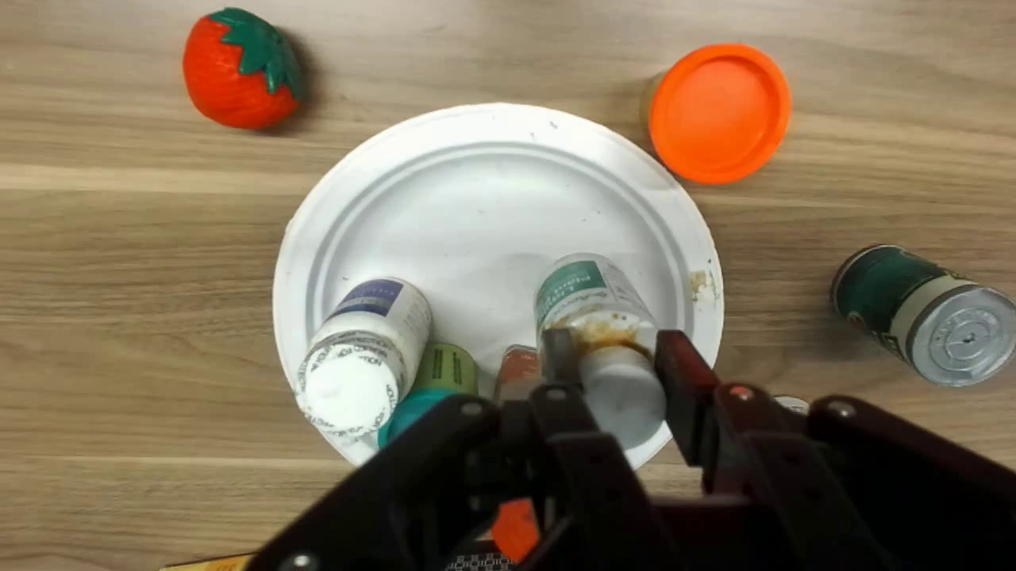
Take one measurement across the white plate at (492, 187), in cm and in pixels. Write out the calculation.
Physical span ≈ 20.0 cm
Edge pixels: (274, 279), (702, 218)
Apparent span = √((702 − 274)² + (279 − 218)²) = 432 px
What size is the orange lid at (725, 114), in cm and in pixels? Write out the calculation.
Physical span ≈ 5.2 cm
Edge pixels: (657, 89), (783, 136)
Apparent span = √((783 − 657)² + (136 − 89)²) = 134 px
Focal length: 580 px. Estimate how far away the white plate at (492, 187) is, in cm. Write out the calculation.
Distance = focal length × physical span ÷ apparent span = 580 × 20.0 ÷ 432 = 26.9 cm
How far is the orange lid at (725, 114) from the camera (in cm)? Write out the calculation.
Distance = focal length × physical span ÷ apparent span = 580 × 5.2 ÷ 134 = 22.5 cm
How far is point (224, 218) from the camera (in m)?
0.285
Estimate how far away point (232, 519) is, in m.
0.347
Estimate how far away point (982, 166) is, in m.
0.278
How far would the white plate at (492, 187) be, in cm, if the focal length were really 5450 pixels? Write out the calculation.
Distance = focal length × physical span ÷ apparent span = 5450 × 20.0 ÷ 432 = 252.3 cm
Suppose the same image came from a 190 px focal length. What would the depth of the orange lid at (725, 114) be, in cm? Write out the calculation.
Distance = focal length × physical span ÷ apparent span = 190 × 5.2 ÷ 134 = 7.4 cm
